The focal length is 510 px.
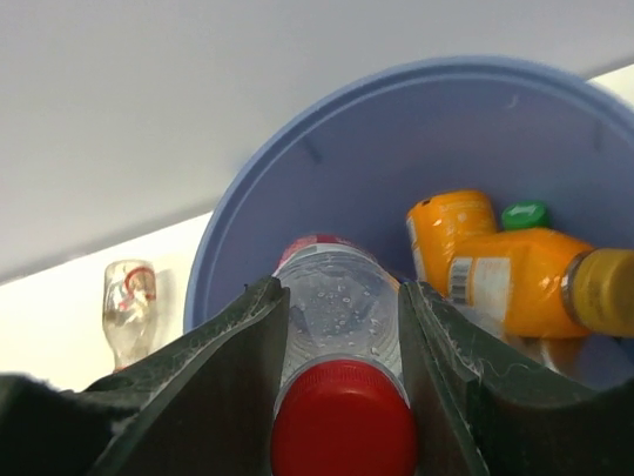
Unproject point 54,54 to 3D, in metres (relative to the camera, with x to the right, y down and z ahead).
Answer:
(-0.241, -0.169, 0.479)

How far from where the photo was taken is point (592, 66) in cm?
53.3

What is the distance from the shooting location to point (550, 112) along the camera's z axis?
0.847 ft

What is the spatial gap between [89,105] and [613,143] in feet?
1.597

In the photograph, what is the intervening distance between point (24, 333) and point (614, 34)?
0.828m

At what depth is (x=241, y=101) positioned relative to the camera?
54.6 cm

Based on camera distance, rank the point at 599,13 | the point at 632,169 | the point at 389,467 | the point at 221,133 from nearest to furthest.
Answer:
the point at 389,467 → the point at 632,169 → the point at 599,13 → the point at 221,133

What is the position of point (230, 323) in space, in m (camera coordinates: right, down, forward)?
(-0.017, 0.017, 0.104)

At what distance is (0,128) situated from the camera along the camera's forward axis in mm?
549

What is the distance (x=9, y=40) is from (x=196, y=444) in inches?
20.24

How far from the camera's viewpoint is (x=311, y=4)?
0.452 m

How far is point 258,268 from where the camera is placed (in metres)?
0.320

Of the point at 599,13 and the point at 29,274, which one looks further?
the point at 29,274

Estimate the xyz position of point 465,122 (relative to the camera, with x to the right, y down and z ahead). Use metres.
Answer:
(0.089, -0.069, 0.299)

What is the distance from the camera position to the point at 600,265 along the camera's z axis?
0.227m

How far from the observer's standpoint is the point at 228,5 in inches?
17.67

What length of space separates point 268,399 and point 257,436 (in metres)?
0.011

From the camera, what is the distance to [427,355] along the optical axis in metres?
0.094

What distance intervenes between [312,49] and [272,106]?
84 mm

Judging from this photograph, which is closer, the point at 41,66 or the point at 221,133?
the point at 41,66

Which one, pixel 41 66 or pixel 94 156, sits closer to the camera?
pixel 41 66

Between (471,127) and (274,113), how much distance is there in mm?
306

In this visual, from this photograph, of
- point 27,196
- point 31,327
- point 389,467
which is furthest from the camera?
point 31,327
